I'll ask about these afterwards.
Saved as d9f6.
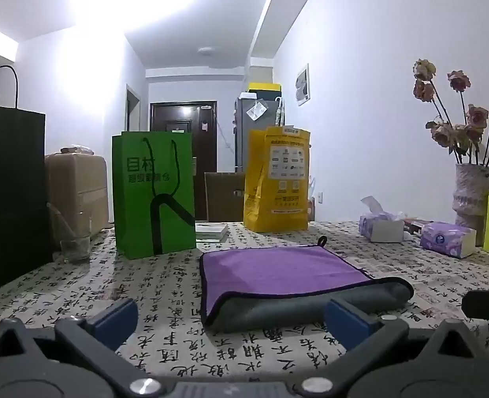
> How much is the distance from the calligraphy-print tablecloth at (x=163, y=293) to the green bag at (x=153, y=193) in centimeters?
25
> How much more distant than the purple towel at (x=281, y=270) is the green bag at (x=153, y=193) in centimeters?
9
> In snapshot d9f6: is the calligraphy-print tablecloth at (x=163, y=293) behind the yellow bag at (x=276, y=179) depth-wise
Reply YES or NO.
NO.
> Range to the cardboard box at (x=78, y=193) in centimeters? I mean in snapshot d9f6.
61
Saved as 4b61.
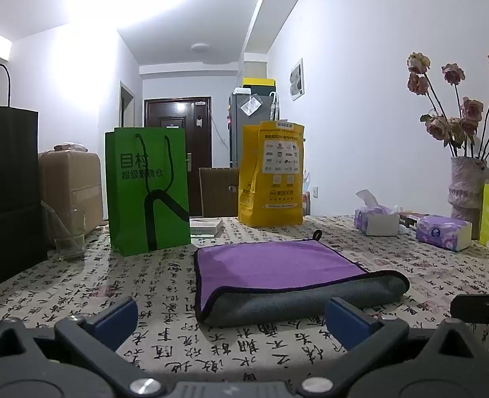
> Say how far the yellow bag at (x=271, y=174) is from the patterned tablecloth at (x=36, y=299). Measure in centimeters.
66
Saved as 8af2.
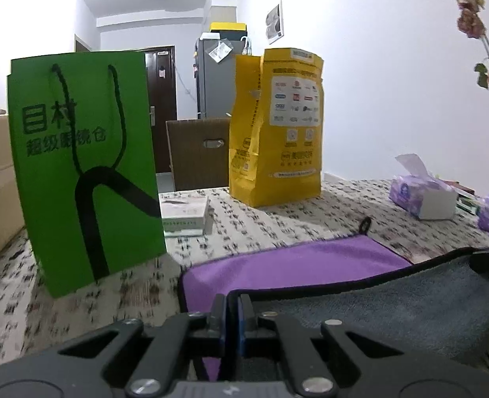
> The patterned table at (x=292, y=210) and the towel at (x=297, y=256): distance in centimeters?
21
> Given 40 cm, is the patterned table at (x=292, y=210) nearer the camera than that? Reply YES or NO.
NO.
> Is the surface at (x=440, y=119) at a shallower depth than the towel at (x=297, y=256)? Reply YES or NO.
NO.
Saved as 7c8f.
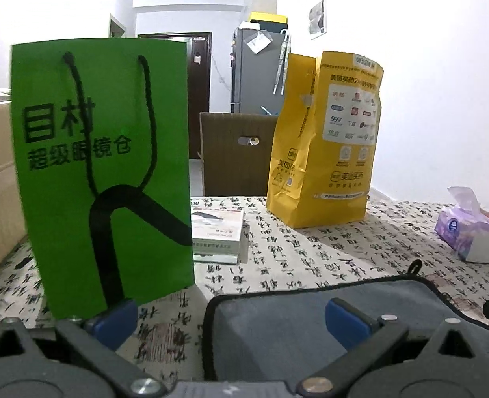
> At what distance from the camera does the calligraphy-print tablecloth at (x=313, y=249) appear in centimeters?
44
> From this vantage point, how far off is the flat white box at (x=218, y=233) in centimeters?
42
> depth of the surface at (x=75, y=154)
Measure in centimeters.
21
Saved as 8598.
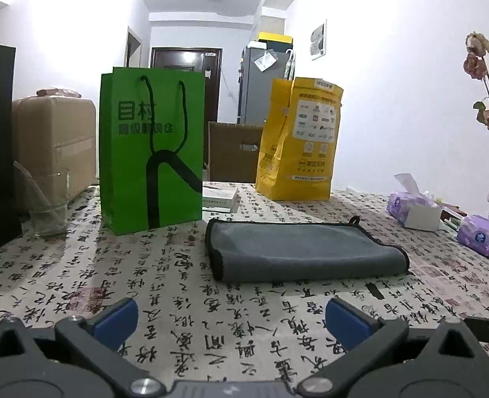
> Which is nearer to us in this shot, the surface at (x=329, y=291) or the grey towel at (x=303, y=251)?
surface at (x=329, y=291)
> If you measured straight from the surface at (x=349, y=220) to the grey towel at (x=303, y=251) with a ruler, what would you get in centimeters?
28
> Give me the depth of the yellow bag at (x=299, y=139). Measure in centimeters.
68
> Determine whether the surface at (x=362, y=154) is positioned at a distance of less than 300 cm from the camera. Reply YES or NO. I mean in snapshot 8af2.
YES.
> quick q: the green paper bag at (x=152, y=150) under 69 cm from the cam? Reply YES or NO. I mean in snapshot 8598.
YES.
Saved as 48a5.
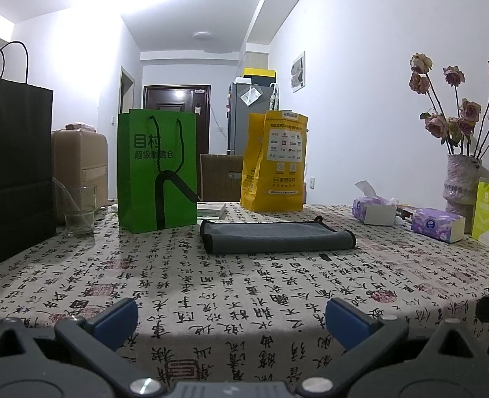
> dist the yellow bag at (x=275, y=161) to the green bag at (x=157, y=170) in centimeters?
37
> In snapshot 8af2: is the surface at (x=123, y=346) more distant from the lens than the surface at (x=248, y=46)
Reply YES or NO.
NO.
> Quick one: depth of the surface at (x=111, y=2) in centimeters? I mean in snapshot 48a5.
263
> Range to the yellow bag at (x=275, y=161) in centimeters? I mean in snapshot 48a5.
86
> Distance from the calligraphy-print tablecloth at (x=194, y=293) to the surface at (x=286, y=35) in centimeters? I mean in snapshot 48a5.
333
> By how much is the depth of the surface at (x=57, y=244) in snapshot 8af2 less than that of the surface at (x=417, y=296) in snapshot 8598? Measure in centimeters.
6
